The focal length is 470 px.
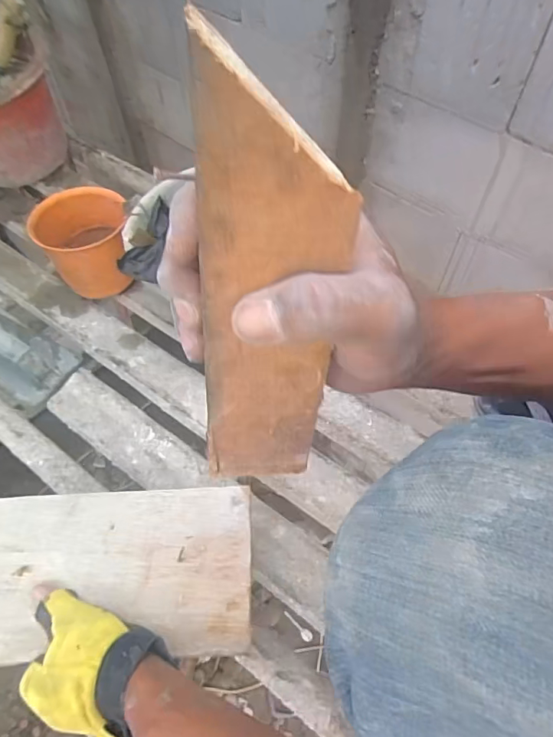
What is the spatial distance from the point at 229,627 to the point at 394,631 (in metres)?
0.298

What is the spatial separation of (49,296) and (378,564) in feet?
2.497

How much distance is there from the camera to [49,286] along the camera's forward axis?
79.1cm

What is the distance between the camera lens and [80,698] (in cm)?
33.7

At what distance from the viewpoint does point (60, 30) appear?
1470 mm

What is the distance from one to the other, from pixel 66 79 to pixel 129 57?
49.9 cm

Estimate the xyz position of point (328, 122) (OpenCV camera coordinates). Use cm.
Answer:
(10.5, -49.2, 94.8)

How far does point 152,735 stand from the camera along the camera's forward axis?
0.299 m

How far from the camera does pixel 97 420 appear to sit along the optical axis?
25.90 inches

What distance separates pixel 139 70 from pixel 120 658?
1441 millimetres

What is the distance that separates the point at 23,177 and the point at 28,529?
0.722 metres

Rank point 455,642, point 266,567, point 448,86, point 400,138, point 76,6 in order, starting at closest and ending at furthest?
point 455,642
point 266,567
point 448,86
point 400,138
point 76,6

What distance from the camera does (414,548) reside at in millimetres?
151

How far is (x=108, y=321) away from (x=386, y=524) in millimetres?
663

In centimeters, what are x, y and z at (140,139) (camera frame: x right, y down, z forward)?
(-44.3, -74.7, 154.4)

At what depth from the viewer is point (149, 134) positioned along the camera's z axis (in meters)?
1.498

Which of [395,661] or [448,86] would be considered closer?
[395,661]

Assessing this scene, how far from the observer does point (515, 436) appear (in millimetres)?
158

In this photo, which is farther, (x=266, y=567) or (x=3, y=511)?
(x=266, y=567)

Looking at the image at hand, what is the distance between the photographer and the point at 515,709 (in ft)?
0.410

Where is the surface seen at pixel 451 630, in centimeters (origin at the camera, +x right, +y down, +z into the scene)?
(5.0, 7.5, 13.6)

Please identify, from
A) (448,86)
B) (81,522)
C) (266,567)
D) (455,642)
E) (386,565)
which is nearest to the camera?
(455,642)

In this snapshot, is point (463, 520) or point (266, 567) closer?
point (463, 520)
